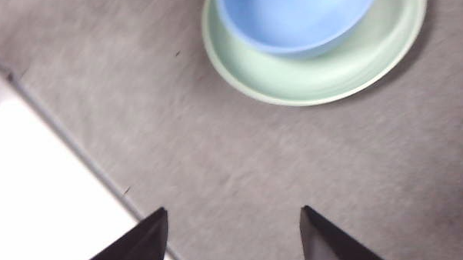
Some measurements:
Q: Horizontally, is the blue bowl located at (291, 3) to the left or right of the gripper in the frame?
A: right
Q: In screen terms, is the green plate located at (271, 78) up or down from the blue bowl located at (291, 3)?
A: down
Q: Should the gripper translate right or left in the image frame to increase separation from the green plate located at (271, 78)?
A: left
